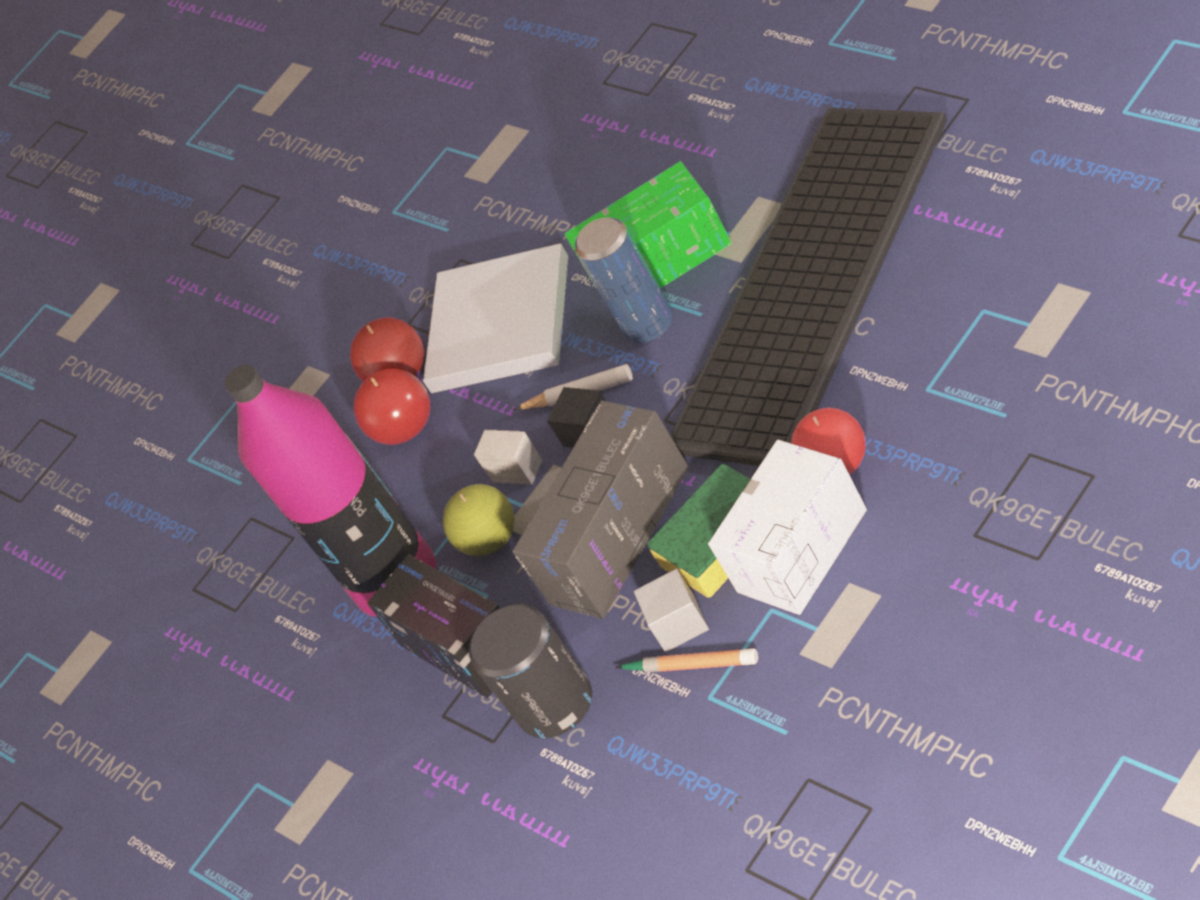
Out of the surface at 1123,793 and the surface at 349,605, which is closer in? The surface at 1123,793 is closer to the camera.
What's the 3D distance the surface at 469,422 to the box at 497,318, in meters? Just about 0.12 metres.
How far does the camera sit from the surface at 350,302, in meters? 2.64 metres from the camera.
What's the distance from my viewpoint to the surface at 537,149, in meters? 2.67 metres or so.
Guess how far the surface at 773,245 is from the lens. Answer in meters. The camera is 2.42 metres from the surface at 773,245.
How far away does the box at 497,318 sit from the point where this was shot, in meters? The box at 497,318 sits about 2.51 metres away.
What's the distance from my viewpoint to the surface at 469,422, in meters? About 2.46 metres.
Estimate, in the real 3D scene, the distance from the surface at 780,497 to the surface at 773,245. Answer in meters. About 0.37 metres.
